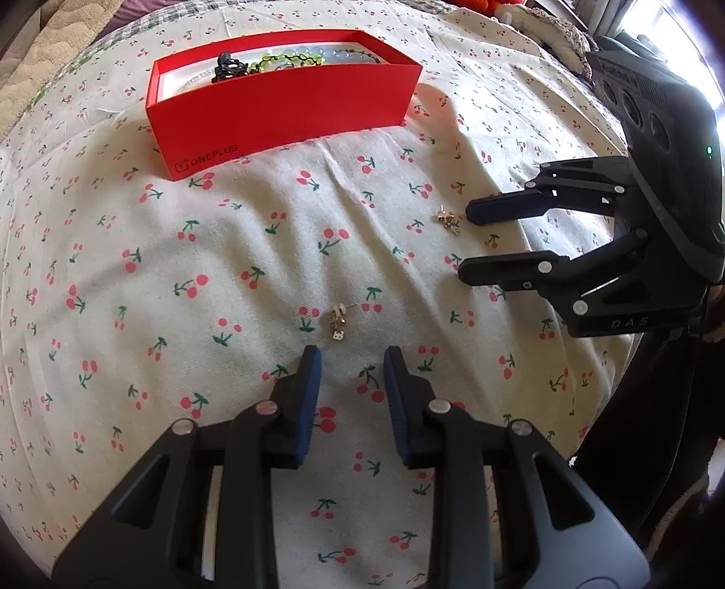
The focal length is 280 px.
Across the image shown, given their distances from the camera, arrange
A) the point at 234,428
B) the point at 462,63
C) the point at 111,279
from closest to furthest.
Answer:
1. the point at 234,428
2. the point at 111,279
3. the point at 462,63

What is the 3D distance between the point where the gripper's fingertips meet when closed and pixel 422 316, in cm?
4.0

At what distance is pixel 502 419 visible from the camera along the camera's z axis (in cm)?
11.6

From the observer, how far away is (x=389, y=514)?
94mm

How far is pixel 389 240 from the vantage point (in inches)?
5.81

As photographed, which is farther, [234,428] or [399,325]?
[399,325]

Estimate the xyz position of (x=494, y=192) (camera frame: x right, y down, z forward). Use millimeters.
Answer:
(97, -63, 163)

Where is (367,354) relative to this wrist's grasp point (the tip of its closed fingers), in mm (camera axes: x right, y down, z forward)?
(8, -4, -10)

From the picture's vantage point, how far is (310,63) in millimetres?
139

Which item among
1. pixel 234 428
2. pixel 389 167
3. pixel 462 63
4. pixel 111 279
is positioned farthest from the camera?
pixel 462 63

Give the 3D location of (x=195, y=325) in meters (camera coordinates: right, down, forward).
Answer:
(-0.070, 0.018, 0.110)

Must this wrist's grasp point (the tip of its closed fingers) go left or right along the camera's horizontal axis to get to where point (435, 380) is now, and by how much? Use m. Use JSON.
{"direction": "right", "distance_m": 0.040}

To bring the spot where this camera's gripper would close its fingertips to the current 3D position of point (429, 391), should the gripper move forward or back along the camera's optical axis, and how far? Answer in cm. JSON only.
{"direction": "back", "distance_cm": 4.4}

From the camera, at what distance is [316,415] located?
106 millimetres

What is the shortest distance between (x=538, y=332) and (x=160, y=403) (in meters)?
0.195

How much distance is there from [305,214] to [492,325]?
117mm

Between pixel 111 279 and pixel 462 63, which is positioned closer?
pixel 111 279

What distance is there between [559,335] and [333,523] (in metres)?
0.153

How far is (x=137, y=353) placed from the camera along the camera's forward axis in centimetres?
9.8

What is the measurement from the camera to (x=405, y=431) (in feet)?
0.228

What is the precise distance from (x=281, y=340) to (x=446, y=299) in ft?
0.275

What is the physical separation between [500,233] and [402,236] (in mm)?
70

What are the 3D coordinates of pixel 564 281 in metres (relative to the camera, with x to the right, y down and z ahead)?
(0.094, -0.002, 0.096)

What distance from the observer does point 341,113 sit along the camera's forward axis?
0.161 meters

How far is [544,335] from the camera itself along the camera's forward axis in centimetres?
12.9

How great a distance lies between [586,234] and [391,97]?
0.208m

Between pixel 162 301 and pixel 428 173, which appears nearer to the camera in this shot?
pixel 162 301
